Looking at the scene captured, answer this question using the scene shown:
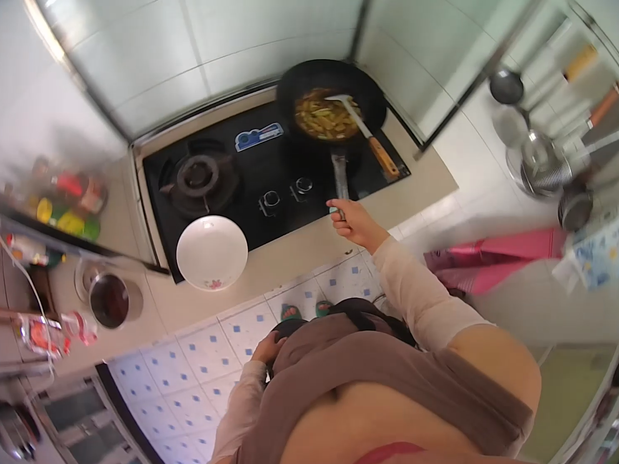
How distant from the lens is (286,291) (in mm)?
1368

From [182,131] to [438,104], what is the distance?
2.606ft

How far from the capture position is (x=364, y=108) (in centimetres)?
141.5

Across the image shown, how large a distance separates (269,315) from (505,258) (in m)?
1.163

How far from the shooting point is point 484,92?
0.436 m

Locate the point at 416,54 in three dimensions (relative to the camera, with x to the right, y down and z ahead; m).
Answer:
(0.342, -0.561, 0.619)

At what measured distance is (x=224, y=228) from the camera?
22.78 inches

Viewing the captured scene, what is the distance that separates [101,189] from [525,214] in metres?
1.253

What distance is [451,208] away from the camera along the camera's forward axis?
0.829 meters

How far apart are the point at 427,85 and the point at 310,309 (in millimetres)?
1211

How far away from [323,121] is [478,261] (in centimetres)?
65.6

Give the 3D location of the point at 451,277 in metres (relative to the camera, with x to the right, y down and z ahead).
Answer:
(0.510, 0.166, 0.815)

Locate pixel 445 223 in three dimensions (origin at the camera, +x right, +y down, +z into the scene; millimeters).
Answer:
(526, -31, 893)

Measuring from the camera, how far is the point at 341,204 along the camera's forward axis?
0.536 m

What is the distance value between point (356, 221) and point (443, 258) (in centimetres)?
61.6

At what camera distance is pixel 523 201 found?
1.727 feet

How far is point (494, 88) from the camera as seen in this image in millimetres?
414

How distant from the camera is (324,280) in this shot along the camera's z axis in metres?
1.313
